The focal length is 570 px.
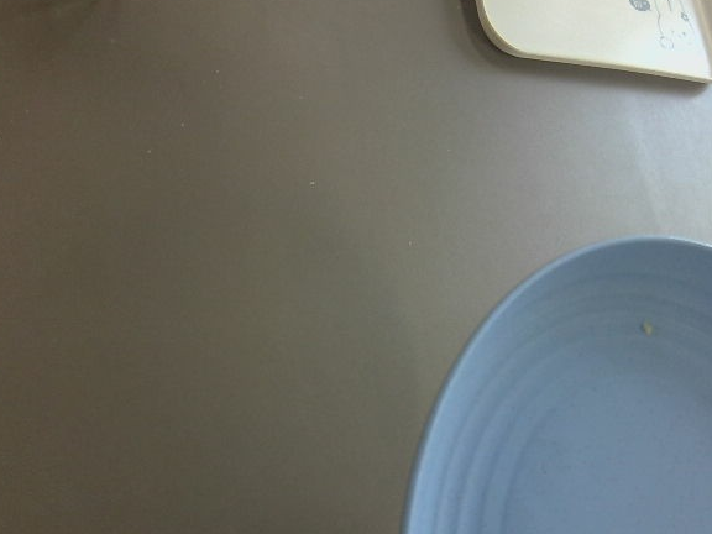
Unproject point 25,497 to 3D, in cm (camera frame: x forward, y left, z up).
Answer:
(26.3, 15.3, -10.7)

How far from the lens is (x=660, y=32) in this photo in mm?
522

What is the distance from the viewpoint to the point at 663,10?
0.531 meters

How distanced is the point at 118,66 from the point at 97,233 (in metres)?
0.101

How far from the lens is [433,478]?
0.174 metres

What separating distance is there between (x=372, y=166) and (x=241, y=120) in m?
0.087

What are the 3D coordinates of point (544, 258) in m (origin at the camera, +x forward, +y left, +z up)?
(0.410, -0.134, 0.006)

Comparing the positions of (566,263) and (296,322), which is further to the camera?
(296,322)

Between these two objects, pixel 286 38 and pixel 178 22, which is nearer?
pixel 178 22

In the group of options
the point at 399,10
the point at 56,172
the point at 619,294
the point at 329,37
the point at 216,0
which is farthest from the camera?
the point at 399,10

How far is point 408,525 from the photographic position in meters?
0.164

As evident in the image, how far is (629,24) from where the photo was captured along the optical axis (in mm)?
507

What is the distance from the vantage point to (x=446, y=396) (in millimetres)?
174

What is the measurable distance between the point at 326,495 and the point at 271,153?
0.202 m

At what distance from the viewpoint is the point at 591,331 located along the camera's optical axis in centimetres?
20.7

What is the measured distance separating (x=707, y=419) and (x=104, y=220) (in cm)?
29.4

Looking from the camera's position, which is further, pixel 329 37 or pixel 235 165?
pixel 329 37

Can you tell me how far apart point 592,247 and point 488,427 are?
0.232 ft

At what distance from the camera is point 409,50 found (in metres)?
0.412

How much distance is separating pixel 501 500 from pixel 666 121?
1.407 ft

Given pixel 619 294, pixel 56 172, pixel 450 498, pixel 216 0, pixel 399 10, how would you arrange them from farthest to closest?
pixel 399 10 → pixel 216 0 → pixel 56 172 → pixel 619 294 → pixel 450 498

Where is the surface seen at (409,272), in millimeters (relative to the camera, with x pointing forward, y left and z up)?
(367, -34, -4)

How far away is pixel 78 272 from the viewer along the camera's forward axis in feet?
0.974
